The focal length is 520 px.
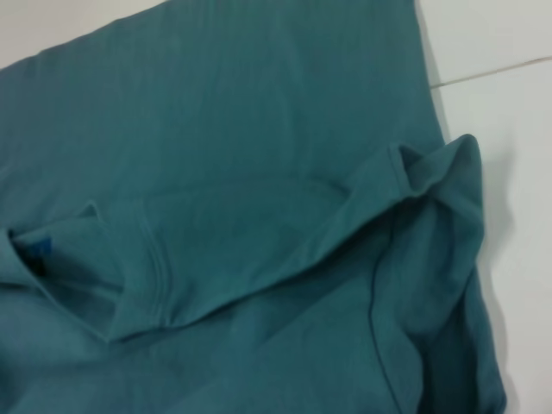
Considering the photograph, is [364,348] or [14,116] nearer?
[364,348]

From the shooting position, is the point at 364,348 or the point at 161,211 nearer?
the point at 364,348

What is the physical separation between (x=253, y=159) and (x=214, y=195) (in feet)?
0.113

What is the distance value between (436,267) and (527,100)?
0.356 ft

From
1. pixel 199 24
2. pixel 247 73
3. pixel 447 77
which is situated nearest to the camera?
pixel 447 77

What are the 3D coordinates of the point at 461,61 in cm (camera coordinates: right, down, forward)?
(10.8, -8.8, 31.5)

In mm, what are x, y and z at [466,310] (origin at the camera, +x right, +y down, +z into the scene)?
(84, 46, 238)

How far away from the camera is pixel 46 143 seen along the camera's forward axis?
0.439 m

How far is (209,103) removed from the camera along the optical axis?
0.386 meters

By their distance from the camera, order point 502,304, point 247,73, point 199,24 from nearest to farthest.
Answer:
point 502,304
point 247,73
point 199,24

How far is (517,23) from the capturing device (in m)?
0.313

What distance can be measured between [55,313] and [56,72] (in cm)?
26.2

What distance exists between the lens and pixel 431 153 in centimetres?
26.9

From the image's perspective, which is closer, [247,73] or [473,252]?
[473,252]

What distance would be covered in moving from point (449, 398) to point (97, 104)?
356mm

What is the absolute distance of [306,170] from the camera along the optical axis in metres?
0.316

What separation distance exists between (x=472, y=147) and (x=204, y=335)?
0.169 meters

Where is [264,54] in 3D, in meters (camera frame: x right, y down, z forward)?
(-0.012, -0.115, 0.390)

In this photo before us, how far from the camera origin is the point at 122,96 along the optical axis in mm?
433

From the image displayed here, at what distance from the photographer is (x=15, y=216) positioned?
1.322ft

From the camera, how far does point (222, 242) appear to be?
31.1cm

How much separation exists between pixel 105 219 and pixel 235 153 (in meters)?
0.096

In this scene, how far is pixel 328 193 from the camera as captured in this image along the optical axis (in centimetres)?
30.0
